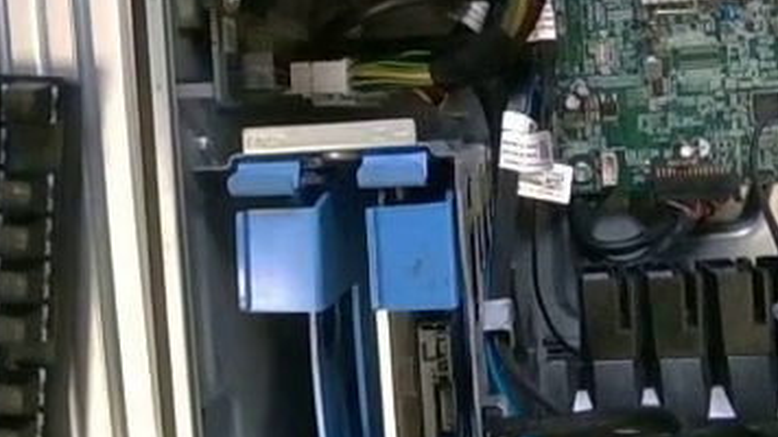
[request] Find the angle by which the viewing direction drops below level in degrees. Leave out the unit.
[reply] 76
